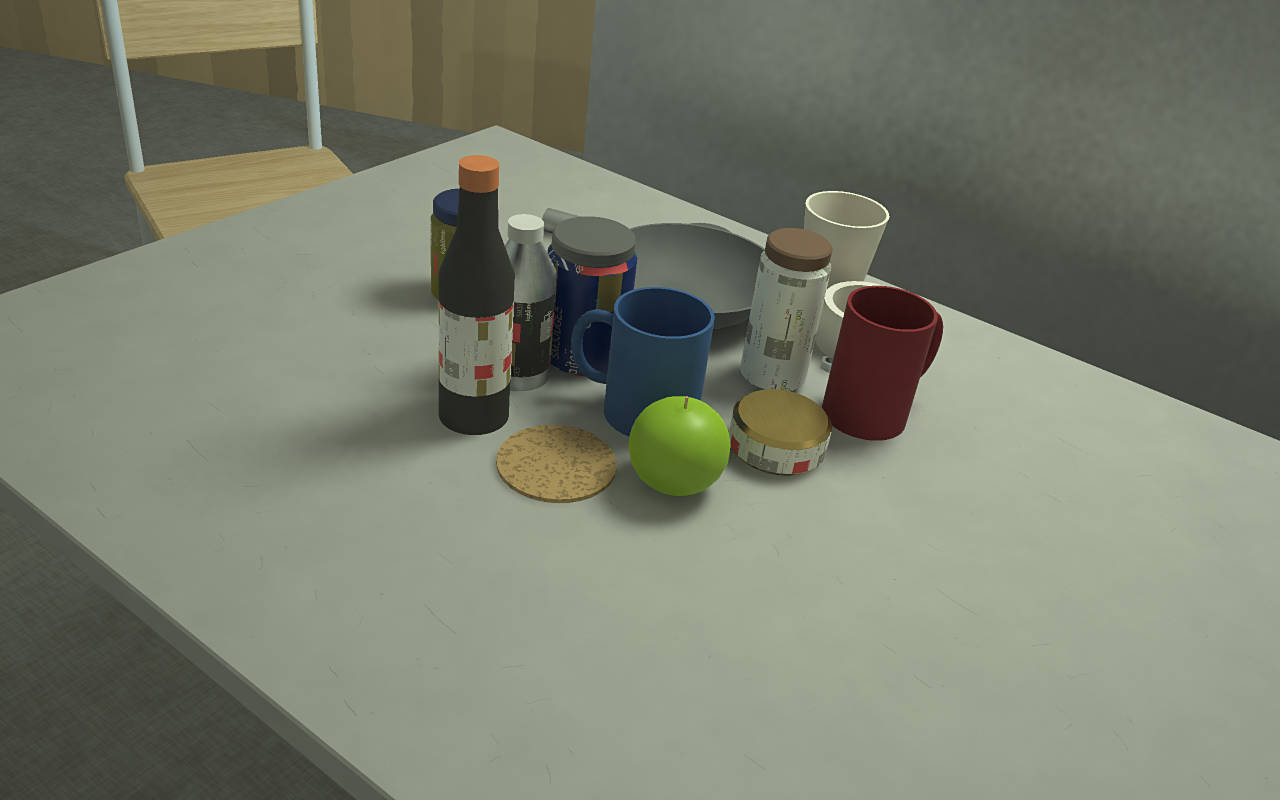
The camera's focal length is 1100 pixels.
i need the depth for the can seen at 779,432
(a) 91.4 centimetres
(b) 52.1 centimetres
(a)
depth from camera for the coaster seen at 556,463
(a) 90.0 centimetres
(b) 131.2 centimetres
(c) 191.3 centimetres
(a)
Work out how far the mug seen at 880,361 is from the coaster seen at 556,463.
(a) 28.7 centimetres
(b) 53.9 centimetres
(a)
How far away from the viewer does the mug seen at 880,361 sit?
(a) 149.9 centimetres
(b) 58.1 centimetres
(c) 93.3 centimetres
(c)
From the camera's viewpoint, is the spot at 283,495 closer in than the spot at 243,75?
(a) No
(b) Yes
(b)
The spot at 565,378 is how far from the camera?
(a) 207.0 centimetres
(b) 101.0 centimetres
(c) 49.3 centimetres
(b)
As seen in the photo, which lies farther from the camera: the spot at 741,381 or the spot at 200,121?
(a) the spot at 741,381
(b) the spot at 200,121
(b)
